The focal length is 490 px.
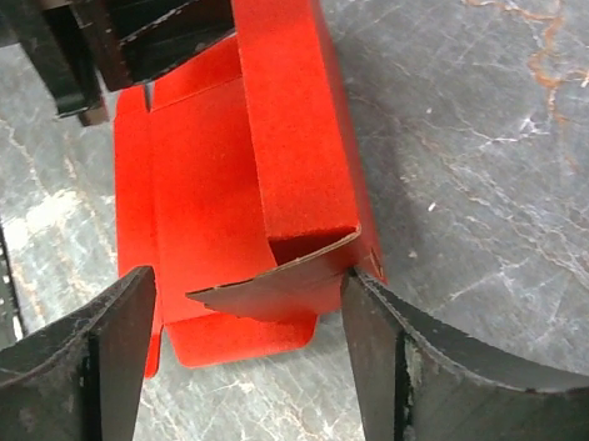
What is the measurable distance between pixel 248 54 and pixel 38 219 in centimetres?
20.3

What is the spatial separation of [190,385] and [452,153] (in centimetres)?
16.1

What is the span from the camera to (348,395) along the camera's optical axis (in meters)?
0.210

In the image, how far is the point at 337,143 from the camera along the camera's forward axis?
0.134 meters

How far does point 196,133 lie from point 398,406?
0.605 ft

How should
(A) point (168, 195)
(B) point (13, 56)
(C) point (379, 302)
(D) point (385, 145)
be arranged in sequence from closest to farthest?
(C) point (379, 302) < (D) point (385, 145) < (A) point (168, 195) < (B) point (13, 56)

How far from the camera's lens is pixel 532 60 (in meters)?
0.206

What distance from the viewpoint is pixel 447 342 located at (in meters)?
0.090

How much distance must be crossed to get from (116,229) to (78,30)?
0.116m

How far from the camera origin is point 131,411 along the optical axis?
113 mm

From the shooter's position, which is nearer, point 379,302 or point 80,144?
point 379,302

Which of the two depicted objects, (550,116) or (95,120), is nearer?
(95,120)

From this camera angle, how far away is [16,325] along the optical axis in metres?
0.276

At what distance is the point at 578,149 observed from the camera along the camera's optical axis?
0.196 metres

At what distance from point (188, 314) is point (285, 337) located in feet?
0.156

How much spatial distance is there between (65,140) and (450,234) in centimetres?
22.5

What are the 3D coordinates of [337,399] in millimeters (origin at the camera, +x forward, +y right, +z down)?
(211, 18, 76)

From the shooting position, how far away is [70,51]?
0.493ft

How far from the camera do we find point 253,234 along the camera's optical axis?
0.729 feet

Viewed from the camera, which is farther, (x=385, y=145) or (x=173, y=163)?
(x=173, y=163)

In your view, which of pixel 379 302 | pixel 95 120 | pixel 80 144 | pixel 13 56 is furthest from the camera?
pixel 13 56

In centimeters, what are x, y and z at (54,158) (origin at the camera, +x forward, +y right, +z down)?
(28.8, -14.7, -3.8)

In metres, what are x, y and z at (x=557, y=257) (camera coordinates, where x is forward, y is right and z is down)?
(0.192, 0.099, 0.014)
